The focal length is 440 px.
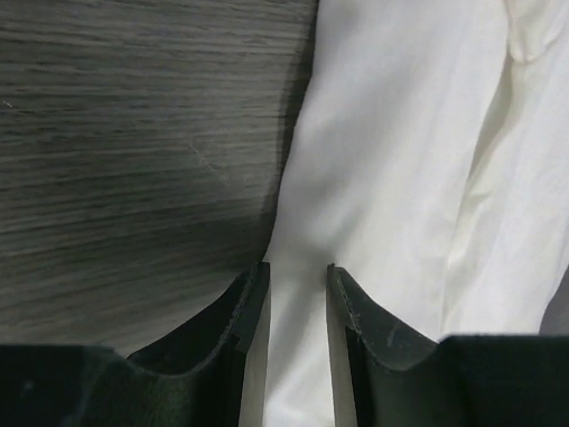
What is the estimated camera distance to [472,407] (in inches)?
1.21

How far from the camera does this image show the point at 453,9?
0.492ft

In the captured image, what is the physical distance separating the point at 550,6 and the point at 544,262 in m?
0.133

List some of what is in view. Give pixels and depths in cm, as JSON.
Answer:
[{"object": "shirt", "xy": [418, 149], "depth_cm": 16.1}]

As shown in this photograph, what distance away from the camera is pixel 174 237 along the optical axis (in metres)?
0.135

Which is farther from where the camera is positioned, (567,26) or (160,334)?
(567,26)

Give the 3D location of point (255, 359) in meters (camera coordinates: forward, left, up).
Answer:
(0.099, 0.006, -0.033)

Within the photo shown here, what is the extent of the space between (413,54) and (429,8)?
1.6 centimetres

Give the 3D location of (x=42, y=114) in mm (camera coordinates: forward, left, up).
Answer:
(107, 57, 23)

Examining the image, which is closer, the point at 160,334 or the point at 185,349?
the point at 185,349

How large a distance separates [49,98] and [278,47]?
6.3 centimetres

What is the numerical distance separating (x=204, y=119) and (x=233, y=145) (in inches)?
0.48

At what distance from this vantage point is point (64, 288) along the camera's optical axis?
12.4 centimetres

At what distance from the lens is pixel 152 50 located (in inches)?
4.48

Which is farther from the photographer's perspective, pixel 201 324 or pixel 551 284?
pixel 551 284

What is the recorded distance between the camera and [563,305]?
0.322 metres

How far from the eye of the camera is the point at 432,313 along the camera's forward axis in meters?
0.196

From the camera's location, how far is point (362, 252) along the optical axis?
16.3cm
